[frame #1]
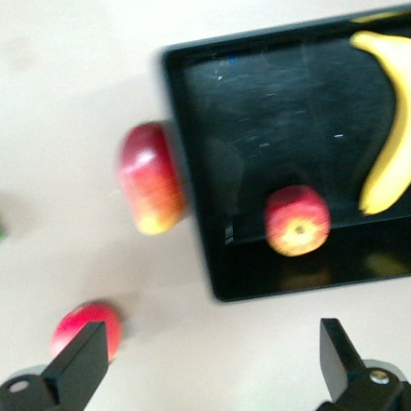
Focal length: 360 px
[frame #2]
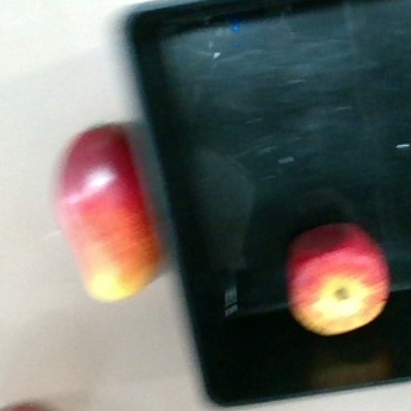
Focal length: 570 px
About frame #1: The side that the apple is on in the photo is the right.
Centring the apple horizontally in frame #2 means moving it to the left.
